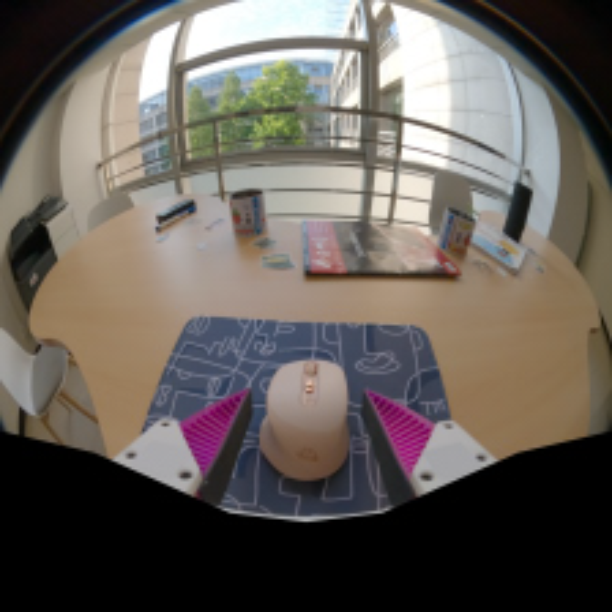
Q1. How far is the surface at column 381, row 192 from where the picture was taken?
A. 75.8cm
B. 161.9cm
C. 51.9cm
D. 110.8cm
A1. B

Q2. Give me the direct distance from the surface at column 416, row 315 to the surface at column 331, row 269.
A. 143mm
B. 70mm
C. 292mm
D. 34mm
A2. A

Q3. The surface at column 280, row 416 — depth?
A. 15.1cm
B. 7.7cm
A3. A

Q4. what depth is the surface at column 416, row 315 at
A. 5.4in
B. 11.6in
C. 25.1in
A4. B

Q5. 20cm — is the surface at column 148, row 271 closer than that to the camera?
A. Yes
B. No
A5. B

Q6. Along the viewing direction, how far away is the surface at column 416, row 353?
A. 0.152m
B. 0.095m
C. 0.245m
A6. C

